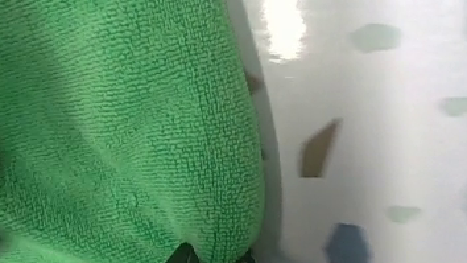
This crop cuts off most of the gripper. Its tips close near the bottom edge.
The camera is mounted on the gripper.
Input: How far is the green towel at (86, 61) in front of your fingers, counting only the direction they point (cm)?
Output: Close to 3.0 centimeters.
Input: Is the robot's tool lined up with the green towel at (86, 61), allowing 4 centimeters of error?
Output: no
